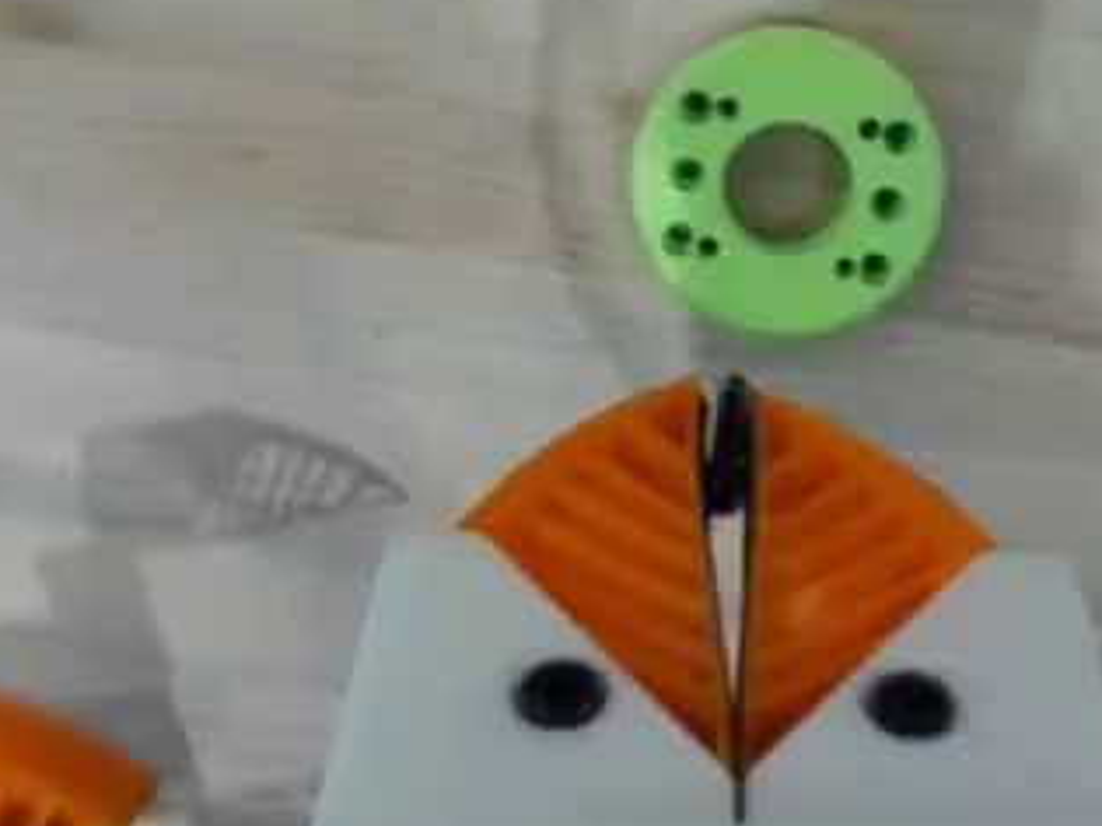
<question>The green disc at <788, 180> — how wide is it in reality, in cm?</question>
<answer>8.8 cm</answer>
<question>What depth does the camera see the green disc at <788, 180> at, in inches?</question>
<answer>14.9 in</answer>
